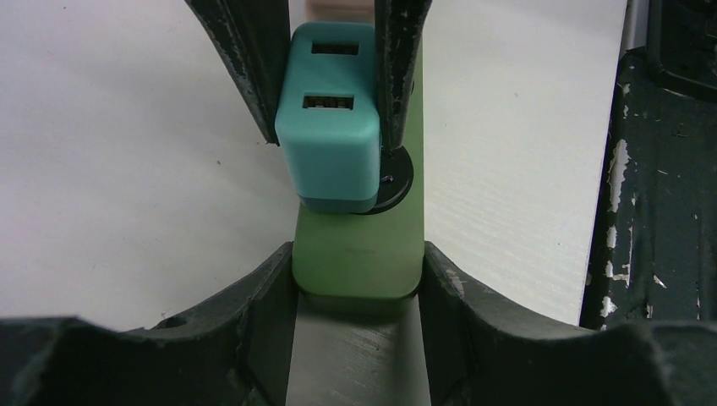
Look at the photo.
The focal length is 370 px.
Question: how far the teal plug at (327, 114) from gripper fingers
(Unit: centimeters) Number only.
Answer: 7.4

